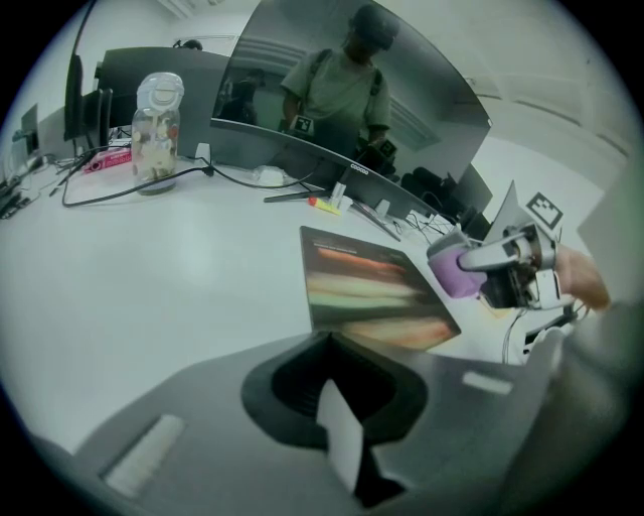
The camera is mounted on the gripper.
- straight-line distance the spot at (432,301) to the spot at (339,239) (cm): 18.2
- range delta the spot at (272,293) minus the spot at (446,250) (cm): -4.8
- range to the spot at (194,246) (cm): 12.8
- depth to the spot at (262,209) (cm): 23.2
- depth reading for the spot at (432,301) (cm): 20.9
